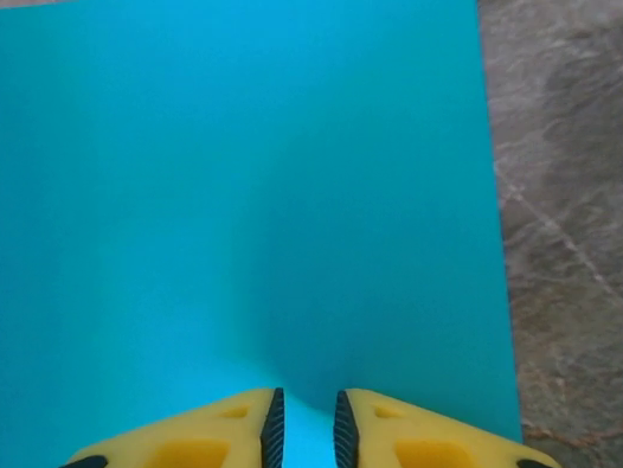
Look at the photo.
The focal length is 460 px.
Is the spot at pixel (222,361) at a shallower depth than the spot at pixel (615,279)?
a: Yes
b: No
b
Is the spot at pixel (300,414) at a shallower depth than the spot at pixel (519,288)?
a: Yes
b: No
b
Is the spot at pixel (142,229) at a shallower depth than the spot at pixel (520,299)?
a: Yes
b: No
b
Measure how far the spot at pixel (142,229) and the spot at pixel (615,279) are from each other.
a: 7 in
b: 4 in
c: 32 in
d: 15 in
b
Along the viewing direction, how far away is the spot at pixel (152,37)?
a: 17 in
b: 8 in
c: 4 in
c
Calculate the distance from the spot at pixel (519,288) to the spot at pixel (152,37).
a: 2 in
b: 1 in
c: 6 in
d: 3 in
d
